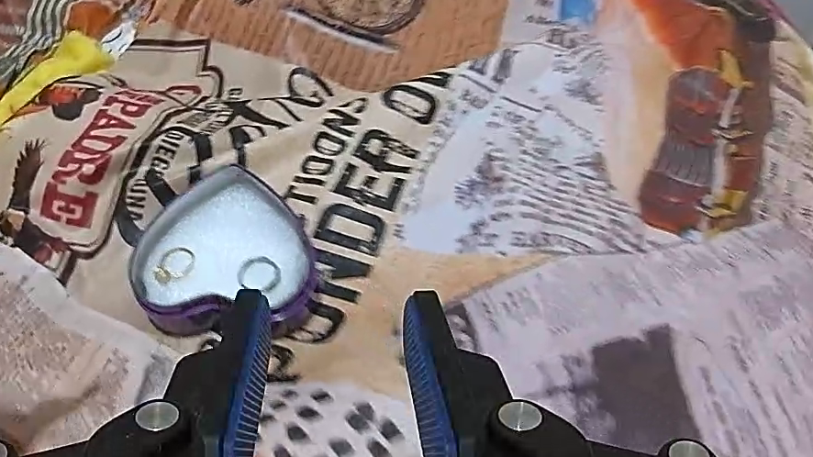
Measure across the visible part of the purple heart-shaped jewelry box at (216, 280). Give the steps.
Real size ≈ 9.9 cm
Edges: (165, 332), (289, 208)
Apparent size = √((289 - 165)² + (332 - 208)²) = 175 px
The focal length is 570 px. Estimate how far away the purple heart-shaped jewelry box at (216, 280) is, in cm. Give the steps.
Distance from the camera = focal length × real size / apparent size = 570 × 9.9 / 175 = 32.2 cm
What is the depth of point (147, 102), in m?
0.415
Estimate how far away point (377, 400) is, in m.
0.225
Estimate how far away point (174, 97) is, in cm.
51.3
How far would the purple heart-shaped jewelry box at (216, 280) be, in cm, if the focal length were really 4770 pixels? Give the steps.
Distance from the camera = focal length × real size / apparent size = 4770 × 9.9 / 175 = 269.8 cm
